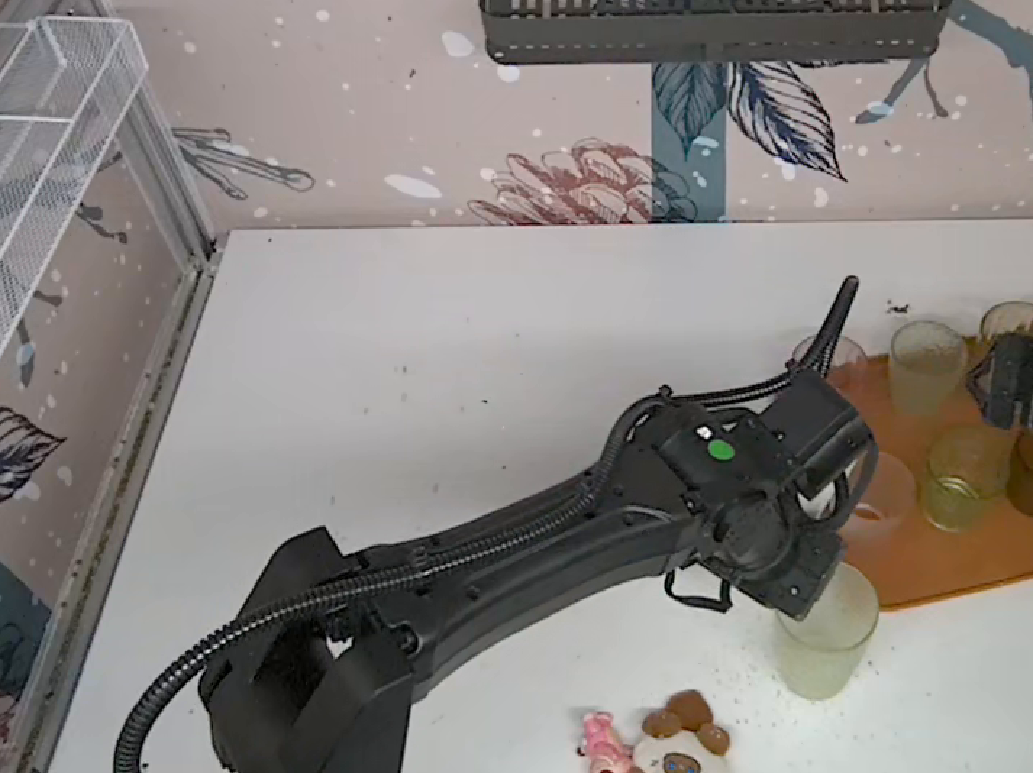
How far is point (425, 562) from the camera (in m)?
0.478
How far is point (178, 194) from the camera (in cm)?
120.2
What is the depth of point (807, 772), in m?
0.845
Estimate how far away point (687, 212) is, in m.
1.255
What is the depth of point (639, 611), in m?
0.933
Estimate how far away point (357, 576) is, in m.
0.477
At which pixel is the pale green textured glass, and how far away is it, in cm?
(926, 358), 105.8 cm
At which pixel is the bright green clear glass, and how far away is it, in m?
(965, 476), 0.999 m
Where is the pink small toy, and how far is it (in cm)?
(609, 757), 81.4 cm
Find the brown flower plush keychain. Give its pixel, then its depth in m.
(680, 752), 0.822 m
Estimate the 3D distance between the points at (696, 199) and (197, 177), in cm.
57.3
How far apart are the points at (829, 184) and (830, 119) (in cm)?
9.1
